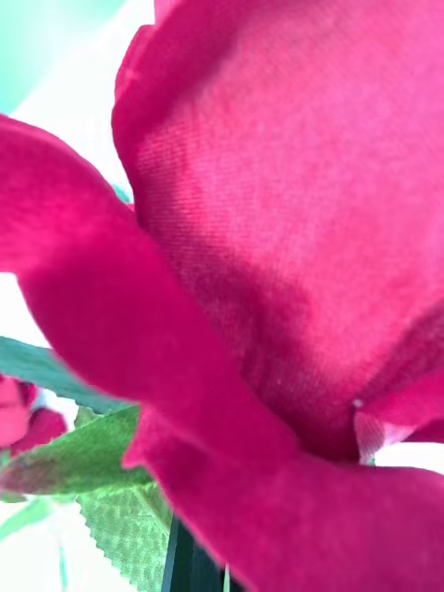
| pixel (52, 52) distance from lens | 32.9 cm |
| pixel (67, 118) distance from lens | 30.0 cm |
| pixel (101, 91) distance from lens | 29.0 cm |
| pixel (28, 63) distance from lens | 33.2 cm |
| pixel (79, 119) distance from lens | 29.7 cm |
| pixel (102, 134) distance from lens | 29.1 cm |
